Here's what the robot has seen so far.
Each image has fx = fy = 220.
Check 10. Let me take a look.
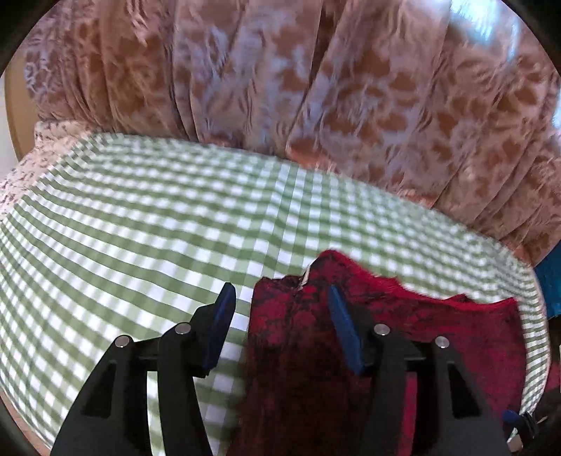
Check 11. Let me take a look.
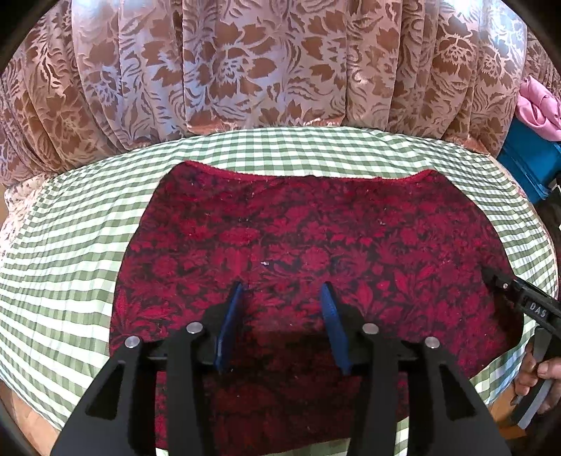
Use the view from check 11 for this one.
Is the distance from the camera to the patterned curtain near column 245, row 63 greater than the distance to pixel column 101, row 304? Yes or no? yes
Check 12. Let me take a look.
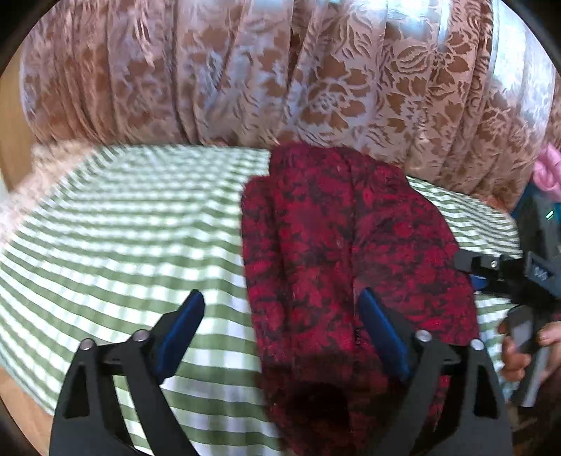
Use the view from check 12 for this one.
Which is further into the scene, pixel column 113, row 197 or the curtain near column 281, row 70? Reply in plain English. I think the curtain near column 281, row 70.
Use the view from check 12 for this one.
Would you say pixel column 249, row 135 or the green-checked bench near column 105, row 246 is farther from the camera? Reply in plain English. Pixel column 249, row 135 is the farther one.
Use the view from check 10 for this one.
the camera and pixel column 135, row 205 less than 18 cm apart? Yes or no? no
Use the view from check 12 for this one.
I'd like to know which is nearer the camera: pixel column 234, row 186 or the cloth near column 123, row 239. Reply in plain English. Closer: the cloth near column 123, row 239
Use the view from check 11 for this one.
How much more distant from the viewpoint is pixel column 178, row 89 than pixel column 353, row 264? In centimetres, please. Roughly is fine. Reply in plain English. Around 19 cm, I think.
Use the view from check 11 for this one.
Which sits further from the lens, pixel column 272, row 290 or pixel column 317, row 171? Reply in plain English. It's pixel column 317, row 171.
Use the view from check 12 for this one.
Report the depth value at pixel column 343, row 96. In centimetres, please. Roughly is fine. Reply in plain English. Somewhere near 40 cm.
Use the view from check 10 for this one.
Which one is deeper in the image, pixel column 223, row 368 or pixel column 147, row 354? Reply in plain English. It's pixel column 223, row 368.
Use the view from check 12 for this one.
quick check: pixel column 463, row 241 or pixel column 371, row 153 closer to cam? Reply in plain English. Pixel column 463, row 241 is closer.
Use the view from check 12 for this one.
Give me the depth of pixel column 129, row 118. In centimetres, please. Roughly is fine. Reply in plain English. Estimated at 40 cm.
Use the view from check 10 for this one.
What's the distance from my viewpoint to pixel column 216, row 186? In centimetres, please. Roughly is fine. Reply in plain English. 29 cm.
